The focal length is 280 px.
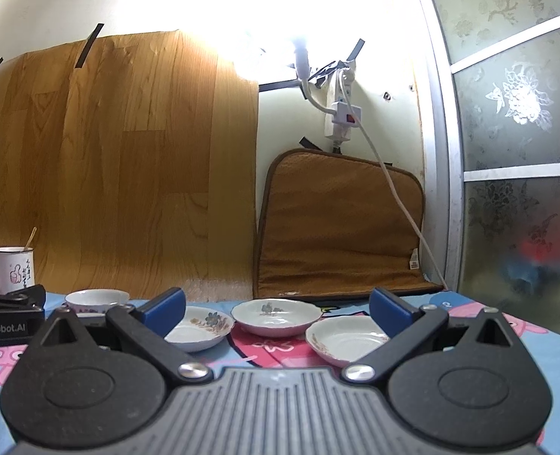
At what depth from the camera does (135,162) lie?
19.02 inches

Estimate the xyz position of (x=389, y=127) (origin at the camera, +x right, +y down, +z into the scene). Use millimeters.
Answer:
(263, -238, 607)

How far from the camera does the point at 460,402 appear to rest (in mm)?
40

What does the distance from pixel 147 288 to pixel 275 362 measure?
328 millimetres

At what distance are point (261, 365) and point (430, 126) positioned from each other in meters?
0.652

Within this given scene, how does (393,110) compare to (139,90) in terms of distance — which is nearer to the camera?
(139,90)

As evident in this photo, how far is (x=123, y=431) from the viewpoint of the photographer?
34 millimetres

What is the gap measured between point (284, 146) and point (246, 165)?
0.087m

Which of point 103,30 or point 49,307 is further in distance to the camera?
point 103,30

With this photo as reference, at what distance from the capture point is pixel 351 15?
1.884ft

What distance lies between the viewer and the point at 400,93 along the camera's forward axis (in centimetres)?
61.2

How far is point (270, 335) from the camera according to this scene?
0.310 meters

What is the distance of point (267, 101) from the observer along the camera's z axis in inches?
21.03

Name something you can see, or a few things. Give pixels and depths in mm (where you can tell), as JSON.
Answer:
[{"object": "flowered plate", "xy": [200, 326], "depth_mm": 334}, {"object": "brown cushion", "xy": [341, 226], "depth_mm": 560}, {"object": "dish", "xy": [276, 314], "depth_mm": 393}, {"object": "bowl", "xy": [96, 300]}, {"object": "mug", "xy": [13, 269]}]

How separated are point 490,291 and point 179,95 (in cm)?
77.7

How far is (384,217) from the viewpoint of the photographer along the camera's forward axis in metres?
0.583

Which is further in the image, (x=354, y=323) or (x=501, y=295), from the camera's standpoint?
(x=501, y=295)

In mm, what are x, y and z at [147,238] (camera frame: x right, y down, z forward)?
(-255, 22, 501)
